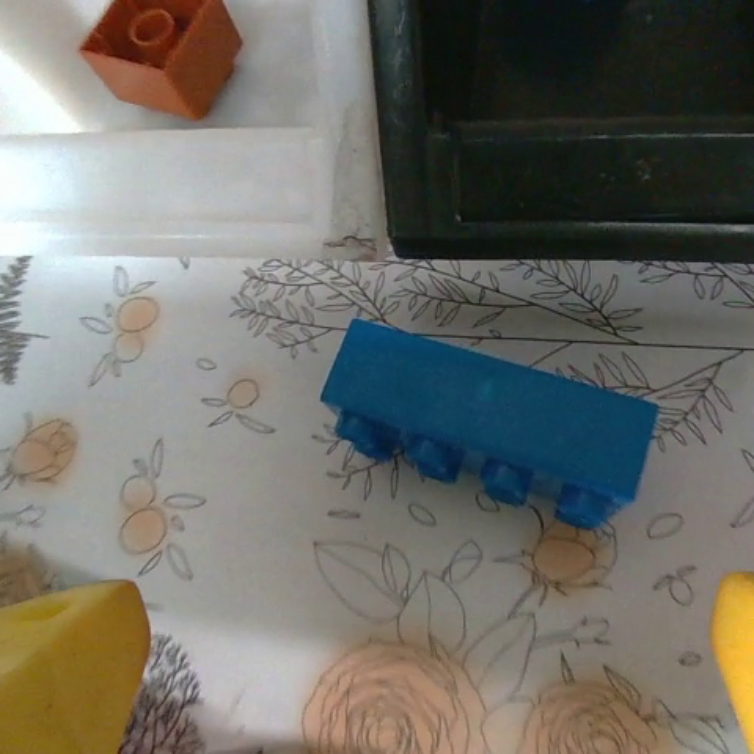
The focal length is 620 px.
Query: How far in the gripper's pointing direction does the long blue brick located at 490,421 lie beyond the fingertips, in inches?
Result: 1.3 inches forward.
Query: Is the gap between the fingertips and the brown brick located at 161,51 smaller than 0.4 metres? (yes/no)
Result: yes
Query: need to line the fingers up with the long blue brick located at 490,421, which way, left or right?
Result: The long blue brick located at 490,421? right.
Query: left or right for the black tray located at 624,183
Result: Right, no doubt.
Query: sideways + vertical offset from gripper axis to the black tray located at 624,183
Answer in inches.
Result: You'd move 1.5 inches right and 2.2 inches up.
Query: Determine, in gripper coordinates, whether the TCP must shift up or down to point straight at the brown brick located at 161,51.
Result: Go up.
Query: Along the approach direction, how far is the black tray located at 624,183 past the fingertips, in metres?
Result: About 0.056 metres, forward only.
